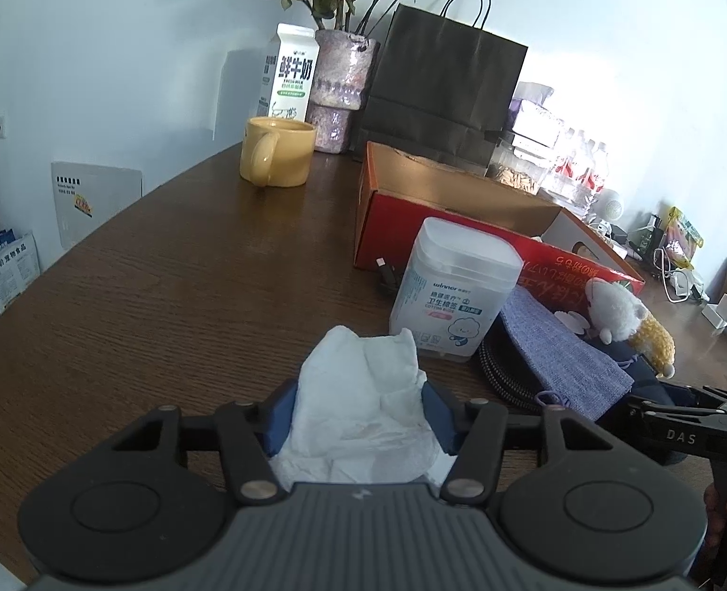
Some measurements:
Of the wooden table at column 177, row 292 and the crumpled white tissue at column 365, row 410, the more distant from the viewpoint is the wooden table.
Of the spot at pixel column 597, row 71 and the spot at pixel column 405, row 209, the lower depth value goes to the spot at pixel column 405, row 209.
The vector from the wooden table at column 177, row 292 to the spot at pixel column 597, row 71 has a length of 907 mm.
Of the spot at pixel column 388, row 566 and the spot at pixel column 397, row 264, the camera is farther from the spot at pixel column 397, row 264.
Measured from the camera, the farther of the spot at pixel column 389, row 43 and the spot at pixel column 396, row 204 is the spot at pixel column 389, row 43.
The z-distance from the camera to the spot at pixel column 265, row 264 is 282 mm.
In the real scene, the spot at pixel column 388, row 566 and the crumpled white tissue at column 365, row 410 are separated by 102 mm, point to point.
